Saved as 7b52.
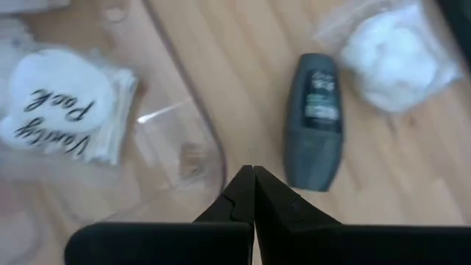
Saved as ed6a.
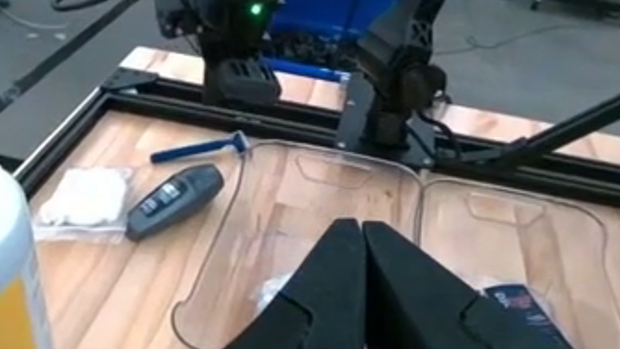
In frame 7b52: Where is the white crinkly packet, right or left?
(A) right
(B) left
A

